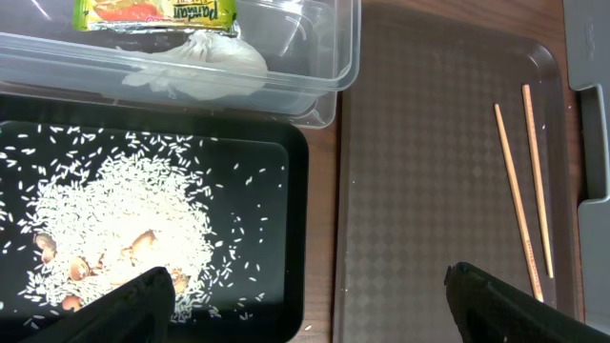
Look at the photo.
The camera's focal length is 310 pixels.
What up/down adjustment of the end effector, in its own frame, centers it on the green-and-yellow printed wrapper at <100, 14>, in centimetres? No need to be exact. Answer in JSON. Count down as positive.
Answer:
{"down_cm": -8}
Relative to the hand, does the black tray at <265, 146> fall on the left or right? Answer in JSON.
Answer:
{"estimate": "left"}
In which lateral direction, left or right, does the green-and-yellow printed wrapper at <100, 14> sit relative to the gripper? Answer in JSON.
Answer:
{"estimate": "left"}
